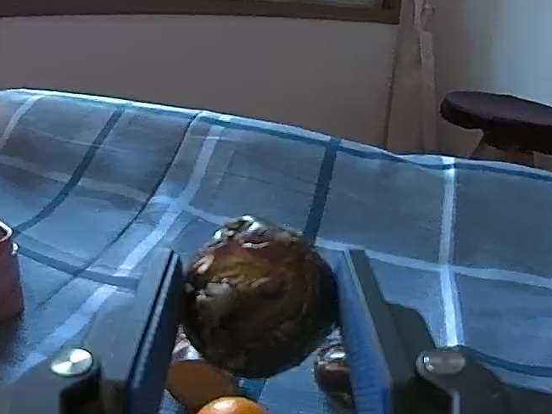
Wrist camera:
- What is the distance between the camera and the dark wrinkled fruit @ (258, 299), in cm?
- 11 cm
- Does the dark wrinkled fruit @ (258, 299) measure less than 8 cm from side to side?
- Yep
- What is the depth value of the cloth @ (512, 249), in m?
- 0.36 m
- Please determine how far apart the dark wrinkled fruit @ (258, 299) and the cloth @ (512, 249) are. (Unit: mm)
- 323 mm
